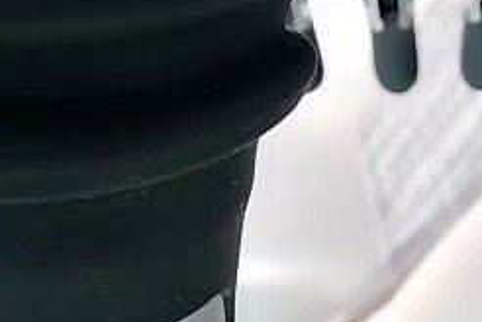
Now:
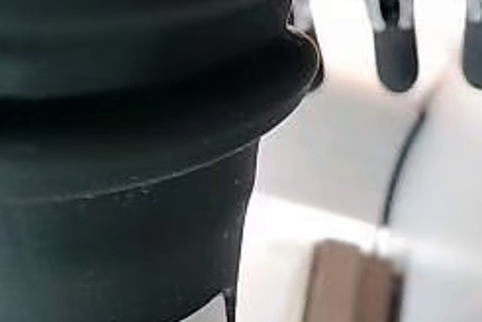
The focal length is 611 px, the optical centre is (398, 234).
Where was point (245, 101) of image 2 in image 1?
on the gripper
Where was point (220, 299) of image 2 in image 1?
on the gripper
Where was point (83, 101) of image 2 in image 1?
on the gripper
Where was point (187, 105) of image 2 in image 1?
on the gripper
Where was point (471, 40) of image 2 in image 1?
on the gripper
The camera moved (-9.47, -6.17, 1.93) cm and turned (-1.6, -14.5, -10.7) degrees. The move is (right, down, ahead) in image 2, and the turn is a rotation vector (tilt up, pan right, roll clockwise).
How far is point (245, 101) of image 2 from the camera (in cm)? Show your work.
In image 1: it moves with the camera, so can't triangulate
Depth ≈ 6.0 cm
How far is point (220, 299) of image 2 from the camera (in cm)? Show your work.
In image 1: it moves with the camera, so can't triangulate
Depth ≈ 7.1 cm
